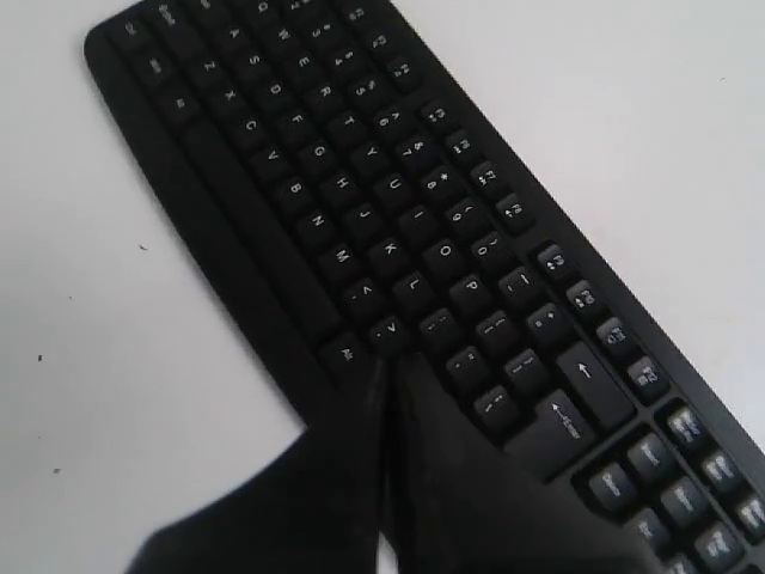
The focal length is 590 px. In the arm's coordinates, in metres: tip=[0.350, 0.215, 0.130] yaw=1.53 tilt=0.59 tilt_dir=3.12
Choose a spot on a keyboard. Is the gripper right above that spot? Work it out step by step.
Keyboard: pixel (360, 203)
Spot straight below the gripper: (381, 414)
Error right in the image ≈ -0.011 m
Error up in the image ≈ 0.092 m
Image right, in the arm's axes = (cos(yaw), sin(yaw)) = (cos(1.53), sin(1.53)) = (0.041, 0.999)
Image up, in the arm's axes = (-sin(yaw), cos(yaw)) = (-0.999, 0.041)
Move = error right × image right + error up × image up = -0.011 × (0.041, 0.999) + 0.092 × (-0.999, 0.041) = (-0.092, -0.007) m
Target = tip + move = (0.350, 0.215) + (-0.092, -0.007) = (0.258, 0.208) m
Distance to move = √((-0.092)² + (-0.007)²) = 0.092 m
Lined up (within 0.02 m)? 0.092 ≥ 0.02, so no
